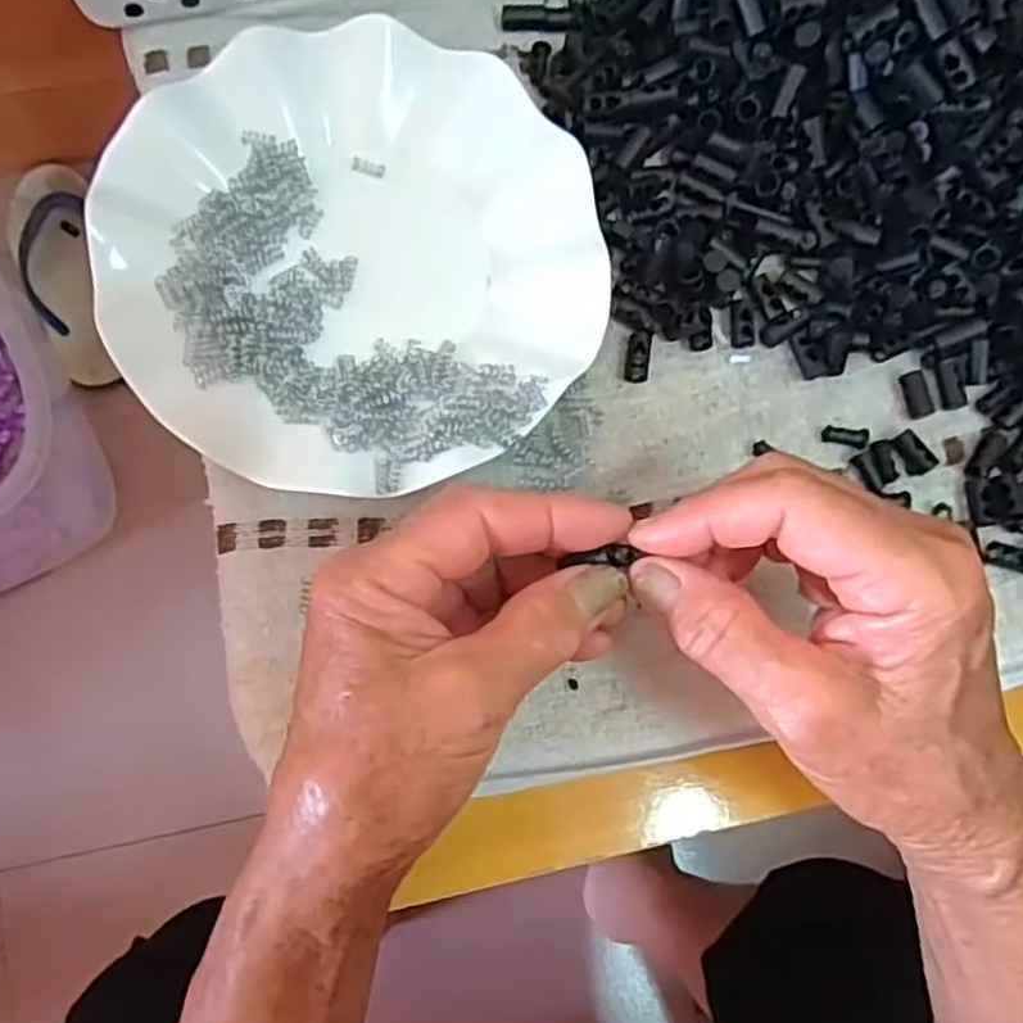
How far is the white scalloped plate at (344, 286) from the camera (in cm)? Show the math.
Opposite edges: (90, 257), (609, 257)
True size ≈ 19.6 cm
Apparent size = 609 - 90 = 519 px
Focal length ≈ 830 px
Depth = focal length · true size / apparent size = 830 · 19.6 / 519 = 31.3 cm
